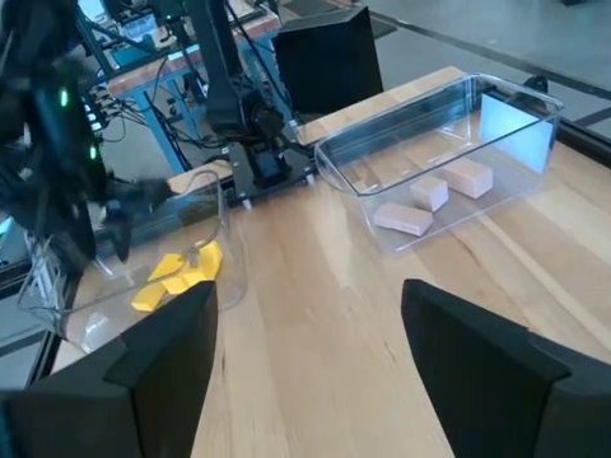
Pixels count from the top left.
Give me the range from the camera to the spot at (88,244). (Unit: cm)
47.5 cm

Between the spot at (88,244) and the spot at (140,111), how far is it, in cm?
144.8 cm

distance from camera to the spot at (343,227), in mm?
539 mm

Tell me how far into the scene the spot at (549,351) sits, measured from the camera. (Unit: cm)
6.9 cm

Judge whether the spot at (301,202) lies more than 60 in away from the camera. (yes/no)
No

